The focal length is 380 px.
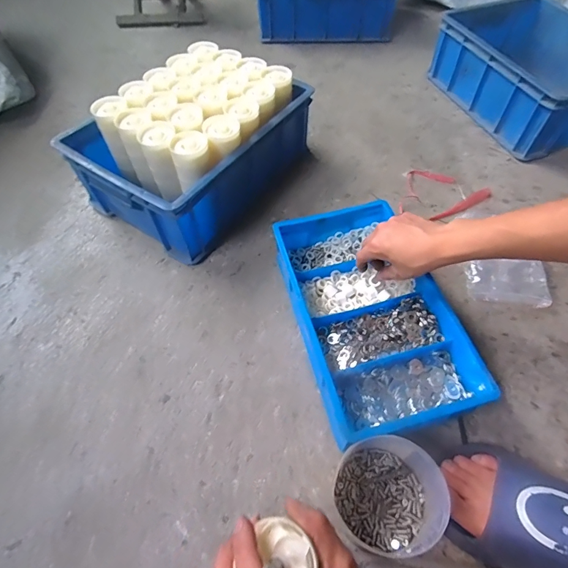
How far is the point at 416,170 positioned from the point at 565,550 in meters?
0.662

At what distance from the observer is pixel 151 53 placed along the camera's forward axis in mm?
1171

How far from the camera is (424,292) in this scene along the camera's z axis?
0.555 meters

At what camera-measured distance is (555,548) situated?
0.374m

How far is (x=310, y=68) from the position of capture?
1054 millimetres

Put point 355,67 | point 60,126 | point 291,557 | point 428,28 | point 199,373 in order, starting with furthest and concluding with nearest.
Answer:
point 428,28, point 355,67, point 60,126, point 199,373, point 291,557

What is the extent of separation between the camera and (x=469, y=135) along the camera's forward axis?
87.9cm

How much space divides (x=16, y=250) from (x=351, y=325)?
63.7 cm

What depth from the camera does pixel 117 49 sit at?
3.854 feet

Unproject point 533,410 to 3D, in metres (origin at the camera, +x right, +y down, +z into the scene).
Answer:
(0.344, 0.174, 0.523)

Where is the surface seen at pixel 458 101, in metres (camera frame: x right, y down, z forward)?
(0.436, -0.455, 0.944)

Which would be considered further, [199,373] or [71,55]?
[71,55]

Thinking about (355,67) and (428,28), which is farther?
(428,28)

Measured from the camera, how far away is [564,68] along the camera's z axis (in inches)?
35.45

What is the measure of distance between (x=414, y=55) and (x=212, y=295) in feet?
3.059

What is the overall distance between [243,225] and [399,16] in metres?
1.094

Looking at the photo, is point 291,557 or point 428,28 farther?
point 428,28

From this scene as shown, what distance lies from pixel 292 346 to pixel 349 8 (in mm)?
1025

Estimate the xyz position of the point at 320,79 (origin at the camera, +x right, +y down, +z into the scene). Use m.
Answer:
(0.098, -0.552, 1.021)

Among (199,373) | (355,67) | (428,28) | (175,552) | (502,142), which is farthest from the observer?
(428,28)

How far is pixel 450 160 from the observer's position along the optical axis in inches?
32.90

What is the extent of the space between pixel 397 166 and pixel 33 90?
3.195ft

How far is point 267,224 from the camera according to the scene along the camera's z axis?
2.385 ft
